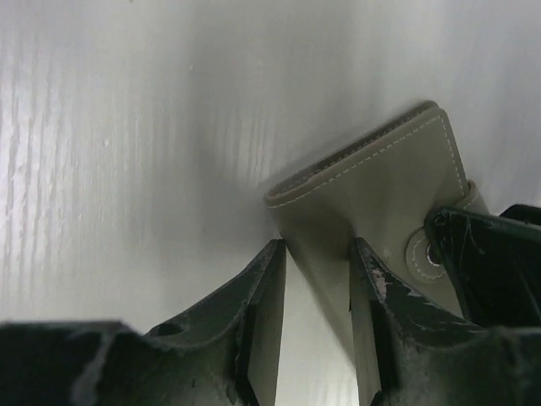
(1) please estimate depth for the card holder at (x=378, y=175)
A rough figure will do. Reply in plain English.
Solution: It's 14 centimeters away.
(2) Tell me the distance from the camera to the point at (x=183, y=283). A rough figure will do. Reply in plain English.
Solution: 14 centimeters, roughly.
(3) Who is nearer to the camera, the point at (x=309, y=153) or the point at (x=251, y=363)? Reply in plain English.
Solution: The point at (x=251, y=363) is closer to the camera.
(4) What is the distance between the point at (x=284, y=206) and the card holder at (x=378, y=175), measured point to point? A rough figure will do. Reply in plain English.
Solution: It comes to 4 centimeters.
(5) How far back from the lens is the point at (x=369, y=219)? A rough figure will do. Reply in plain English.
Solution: It's roughly 15 centimeters from the lens.
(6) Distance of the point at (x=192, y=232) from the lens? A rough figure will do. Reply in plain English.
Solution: 14 centimeters, roughly.
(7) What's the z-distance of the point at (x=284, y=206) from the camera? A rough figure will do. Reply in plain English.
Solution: I'd say 14 centimeters.
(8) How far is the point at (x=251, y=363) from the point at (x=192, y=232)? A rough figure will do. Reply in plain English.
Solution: 7 centimeters or so.
